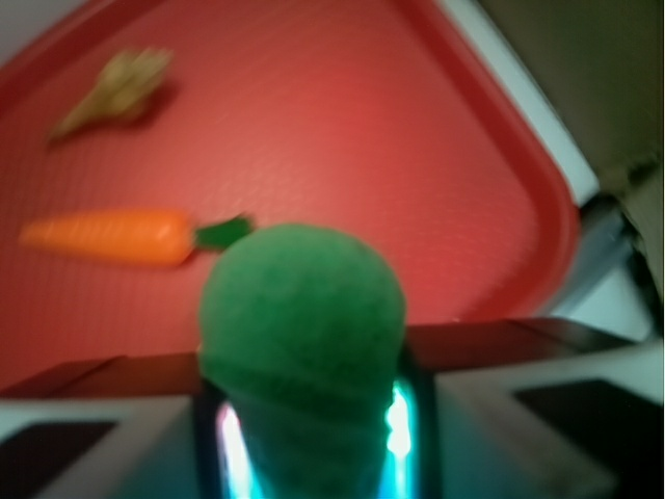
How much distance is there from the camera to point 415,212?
19.8 centimetres

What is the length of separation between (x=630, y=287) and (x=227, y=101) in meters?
0.267

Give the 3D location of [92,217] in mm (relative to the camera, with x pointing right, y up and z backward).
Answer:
(-115, 19, -172)

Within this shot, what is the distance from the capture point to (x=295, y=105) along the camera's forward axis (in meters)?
0.193

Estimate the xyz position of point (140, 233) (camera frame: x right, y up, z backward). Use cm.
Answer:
(-8.8, 1.1, -17.0)

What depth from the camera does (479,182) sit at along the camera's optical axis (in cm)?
20.2

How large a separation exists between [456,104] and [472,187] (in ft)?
0.168

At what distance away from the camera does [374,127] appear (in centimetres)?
19.7

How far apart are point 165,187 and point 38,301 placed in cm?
9.4

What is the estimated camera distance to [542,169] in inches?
7.40

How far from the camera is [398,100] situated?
7.84 inches

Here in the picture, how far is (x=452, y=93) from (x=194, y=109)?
15.2 cm

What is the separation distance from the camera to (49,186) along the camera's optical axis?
17.9cm

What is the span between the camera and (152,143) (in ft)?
0.603

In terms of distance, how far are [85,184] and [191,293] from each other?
3.28 inches

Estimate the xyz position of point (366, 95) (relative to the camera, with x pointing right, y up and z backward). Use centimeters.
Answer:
(2.9, 9.3, -19.7)

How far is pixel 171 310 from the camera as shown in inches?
7.23

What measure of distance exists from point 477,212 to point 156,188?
184 mm
